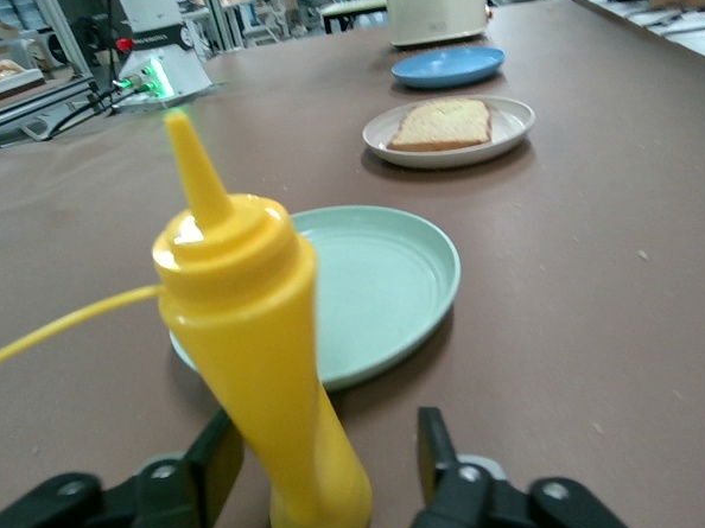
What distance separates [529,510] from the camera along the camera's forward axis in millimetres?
103

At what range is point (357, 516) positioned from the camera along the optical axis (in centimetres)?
18.7

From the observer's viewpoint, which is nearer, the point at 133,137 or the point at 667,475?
the point at 667,475

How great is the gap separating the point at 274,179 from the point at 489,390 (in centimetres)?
38.6

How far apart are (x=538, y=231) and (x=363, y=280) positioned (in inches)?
5.77

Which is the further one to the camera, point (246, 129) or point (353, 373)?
point (246, 129)

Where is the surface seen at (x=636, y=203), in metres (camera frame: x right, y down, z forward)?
(0.235, -0.050, 0.371)

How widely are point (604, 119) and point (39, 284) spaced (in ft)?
2.069

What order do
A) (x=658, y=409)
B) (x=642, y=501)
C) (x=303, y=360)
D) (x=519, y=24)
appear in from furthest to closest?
(x=519, y=24) > (x=658, y=409) > (x=642, y=501) > (x=303, y=360)

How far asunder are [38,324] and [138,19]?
0.859 metres

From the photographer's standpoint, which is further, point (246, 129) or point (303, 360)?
point (246, 129)

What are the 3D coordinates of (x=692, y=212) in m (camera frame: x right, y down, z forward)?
(0.263, -0.039, 0.346)

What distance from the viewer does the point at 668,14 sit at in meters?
0.961

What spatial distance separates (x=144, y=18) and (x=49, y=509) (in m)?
1.119

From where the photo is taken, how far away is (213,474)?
0.416 ft

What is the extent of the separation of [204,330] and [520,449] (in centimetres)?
17.1

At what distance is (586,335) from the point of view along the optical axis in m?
0.264

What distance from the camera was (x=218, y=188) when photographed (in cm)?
10.8

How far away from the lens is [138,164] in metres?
0.695

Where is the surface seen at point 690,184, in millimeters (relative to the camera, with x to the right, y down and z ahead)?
(288, -68, 381)

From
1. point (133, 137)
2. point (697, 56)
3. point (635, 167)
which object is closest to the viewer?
point (635, 167)

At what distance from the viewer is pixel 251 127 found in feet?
2.477

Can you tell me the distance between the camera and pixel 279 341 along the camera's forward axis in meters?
0.121
